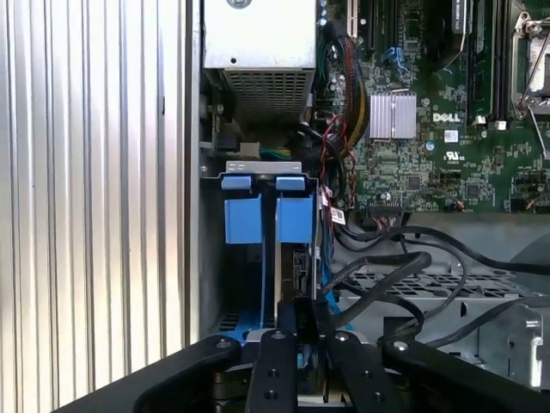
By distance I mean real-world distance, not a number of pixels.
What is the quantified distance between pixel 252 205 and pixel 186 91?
2.84 inches

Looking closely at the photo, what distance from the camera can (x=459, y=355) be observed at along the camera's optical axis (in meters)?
0.257

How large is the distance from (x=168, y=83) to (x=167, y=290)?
0.708 ft

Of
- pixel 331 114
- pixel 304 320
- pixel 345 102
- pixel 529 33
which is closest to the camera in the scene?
pixel 304 320

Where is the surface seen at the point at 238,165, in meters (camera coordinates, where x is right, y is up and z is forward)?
(-0.021, 0.026, 0.198)

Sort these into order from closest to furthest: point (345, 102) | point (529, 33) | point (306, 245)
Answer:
1. point (306, 245)
2. point (345, 102)
3. point (529, 33)

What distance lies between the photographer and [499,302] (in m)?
0.251

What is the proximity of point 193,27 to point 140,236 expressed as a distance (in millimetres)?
233

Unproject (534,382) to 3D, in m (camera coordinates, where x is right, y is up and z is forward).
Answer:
(0.152, -0.100, 0.197)

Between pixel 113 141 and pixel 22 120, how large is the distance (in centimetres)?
9.8

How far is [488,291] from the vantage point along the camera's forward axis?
274 millimetres

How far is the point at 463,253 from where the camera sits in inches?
13.42

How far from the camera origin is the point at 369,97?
32.4 cm

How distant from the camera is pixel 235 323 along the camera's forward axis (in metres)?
0.256

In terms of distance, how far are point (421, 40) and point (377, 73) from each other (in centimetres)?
5.3

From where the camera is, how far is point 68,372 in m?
0.355

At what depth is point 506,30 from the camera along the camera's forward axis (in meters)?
0.322

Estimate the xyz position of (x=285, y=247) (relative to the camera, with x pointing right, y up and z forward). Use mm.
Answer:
(7, -22, 204)

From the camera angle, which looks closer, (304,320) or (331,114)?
(304,320)

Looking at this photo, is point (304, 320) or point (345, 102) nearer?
point (304, 320)

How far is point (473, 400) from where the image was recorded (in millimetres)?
78

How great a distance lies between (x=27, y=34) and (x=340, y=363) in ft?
1.444
